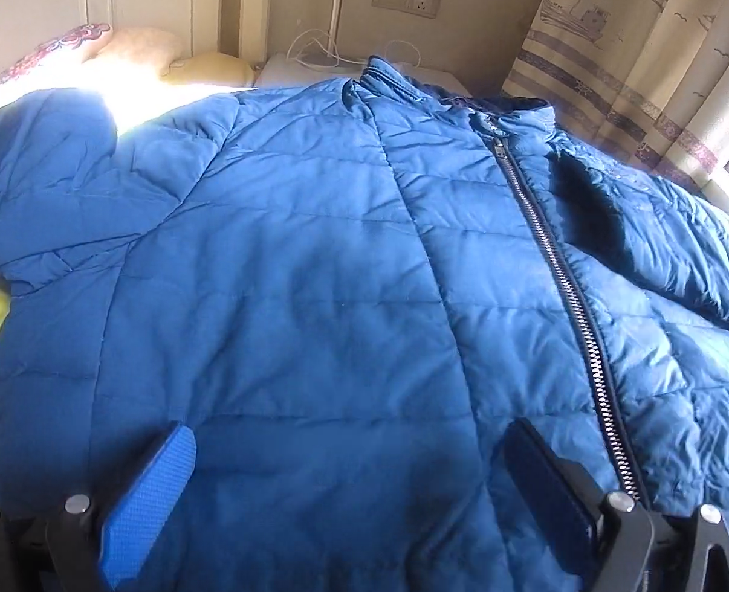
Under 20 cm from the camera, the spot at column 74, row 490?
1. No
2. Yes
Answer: 2.
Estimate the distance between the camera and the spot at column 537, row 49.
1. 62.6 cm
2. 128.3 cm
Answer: 1.
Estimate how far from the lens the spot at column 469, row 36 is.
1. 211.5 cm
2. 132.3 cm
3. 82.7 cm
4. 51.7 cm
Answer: 3.
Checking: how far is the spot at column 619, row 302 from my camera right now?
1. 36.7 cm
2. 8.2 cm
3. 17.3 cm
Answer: 3.
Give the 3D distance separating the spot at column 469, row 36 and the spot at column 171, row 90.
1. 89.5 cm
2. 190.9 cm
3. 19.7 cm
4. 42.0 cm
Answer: 1.
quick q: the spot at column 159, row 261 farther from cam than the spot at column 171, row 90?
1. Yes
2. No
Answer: 2.
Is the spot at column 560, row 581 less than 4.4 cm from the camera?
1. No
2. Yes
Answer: 1.
